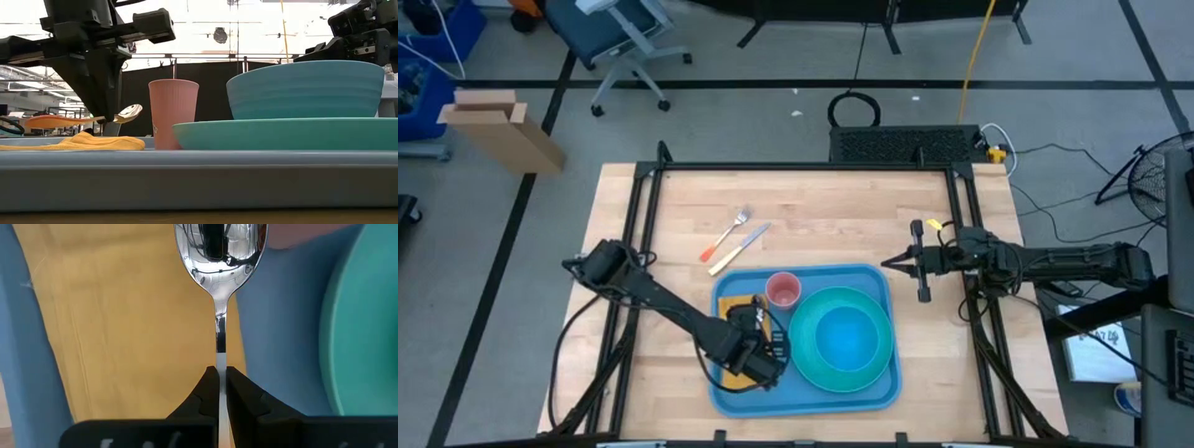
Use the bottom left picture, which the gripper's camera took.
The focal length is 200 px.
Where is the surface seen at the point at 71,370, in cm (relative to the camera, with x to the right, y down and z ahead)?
(-9.2, 2.4, 14.2)

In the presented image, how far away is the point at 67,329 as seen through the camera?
13.9 cm

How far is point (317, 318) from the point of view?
0.166m

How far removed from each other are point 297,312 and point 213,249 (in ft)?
0.354

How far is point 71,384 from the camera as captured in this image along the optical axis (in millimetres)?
143

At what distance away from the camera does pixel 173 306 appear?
14.7 centimetres

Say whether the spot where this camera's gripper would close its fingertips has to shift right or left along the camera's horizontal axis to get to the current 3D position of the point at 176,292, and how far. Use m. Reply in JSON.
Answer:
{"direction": "left", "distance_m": 0.028}

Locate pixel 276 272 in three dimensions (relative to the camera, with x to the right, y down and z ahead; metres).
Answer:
(0.060, -0.052, 0.159)

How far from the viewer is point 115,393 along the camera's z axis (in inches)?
5.79

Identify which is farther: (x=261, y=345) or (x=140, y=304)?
(x=261, y=345)

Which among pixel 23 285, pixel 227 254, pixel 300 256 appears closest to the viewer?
pixel 227 254

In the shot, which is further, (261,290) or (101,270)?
(261,290)

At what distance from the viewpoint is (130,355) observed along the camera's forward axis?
0.480ft

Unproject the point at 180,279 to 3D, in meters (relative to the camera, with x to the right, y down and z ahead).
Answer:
(-0.014, -0.043, 0.145)

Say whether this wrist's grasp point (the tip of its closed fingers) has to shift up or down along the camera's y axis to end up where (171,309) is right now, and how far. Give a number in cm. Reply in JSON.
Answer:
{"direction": "up", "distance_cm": 4.0}

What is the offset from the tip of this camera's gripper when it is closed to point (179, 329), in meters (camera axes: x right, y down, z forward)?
(-0.026, -0.025, 0.039)

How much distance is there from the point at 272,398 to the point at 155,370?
0.323 ft

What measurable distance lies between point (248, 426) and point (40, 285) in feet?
0.509

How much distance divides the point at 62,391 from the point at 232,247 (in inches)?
5.82

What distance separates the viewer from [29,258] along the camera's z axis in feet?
0.430

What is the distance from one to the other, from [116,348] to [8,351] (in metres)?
0.062

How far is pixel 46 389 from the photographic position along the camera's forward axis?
13.6cm

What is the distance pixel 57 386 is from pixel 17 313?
0.054 m

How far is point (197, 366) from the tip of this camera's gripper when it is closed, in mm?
44

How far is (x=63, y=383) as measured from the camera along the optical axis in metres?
0.142

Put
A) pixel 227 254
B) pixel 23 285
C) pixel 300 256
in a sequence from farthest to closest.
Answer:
pixel 300 256 > pixel 23 285 > pixel 227 254

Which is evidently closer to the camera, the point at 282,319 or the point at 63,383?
the point at 63,383
